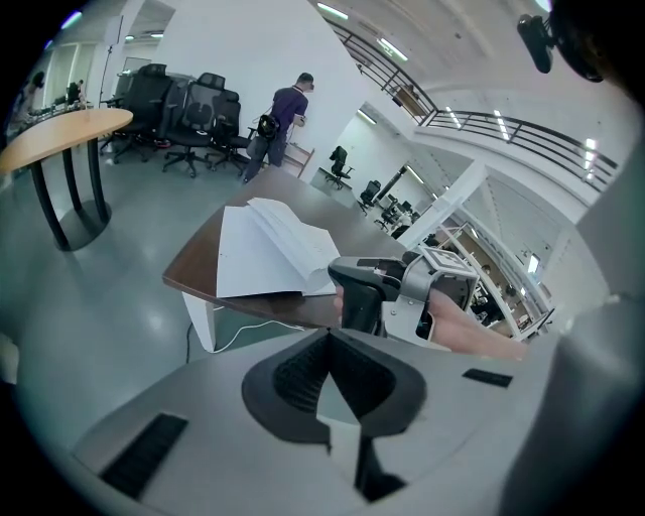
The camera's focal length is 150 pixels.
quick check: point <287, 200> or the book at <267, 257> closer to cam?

book at <267, 257>

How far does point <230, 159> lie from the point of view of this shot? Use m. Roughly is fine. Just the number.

1.89

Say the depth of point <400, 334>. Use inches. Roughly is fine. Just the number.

4

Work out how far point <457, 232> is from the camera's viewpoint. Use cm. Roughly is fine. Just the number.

227

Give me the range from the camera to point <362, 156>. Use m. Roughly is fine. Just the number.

4.46

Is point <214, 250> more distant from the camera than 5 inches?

Yep

